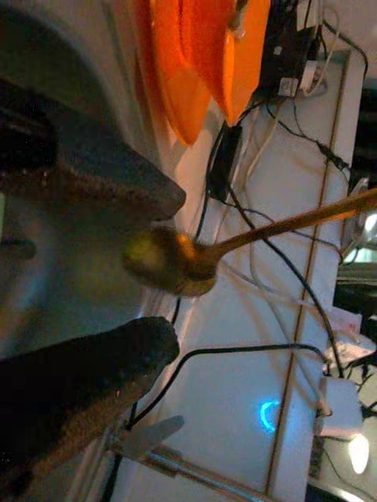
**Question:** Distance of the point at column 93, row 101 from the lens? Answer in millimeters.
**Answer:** It's roughly 235 mm from the lens.

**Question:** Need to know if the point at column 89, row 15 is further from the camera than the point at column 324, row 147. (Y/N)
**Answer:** N.

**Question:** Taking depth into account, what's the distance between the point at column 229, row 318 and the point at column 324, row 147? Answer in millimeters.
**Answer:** Roughly 339 mm in a straight line.

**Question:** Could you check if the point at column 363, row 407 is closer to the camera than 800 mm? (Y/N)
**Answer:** Y.

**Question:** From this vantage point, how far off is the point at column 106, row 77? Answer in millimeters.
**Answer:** 219 mm.

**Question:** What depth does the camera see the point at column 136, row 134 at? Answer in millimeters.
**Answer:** It's 279 mm away.

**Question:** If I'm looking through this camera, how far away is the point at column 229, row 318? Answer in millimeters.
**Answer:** 487 mm or so.

